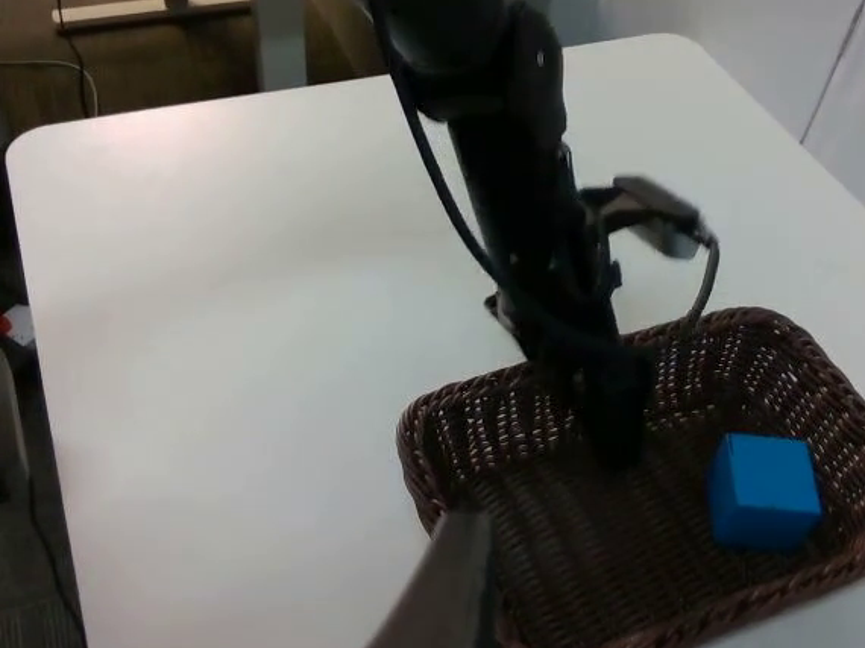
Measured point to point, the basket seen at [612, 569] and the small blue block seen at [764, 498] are 100 millimetres apart.
